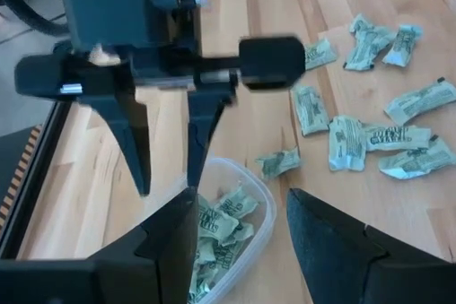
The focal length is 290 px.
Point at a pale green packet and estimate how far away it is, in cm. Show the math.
Position in the image: (309, 103)
Opposite edges: (297, 111), (323, 104)
Span in the image = √((323 - 297)² + (111 - 104)²) = 27 px
True span ≈ 2.9 cm
Distance from the camera = focal length · true span / span in the image = 290 · 2.9 / 27 = 31.1 cm
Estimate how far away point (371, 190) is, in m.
0.244
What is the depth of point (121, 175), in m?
0.364
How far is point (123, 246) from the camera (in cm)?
6.3
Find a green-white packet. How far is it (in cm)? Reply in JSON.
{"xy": [421, 100], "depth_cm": 25.9}
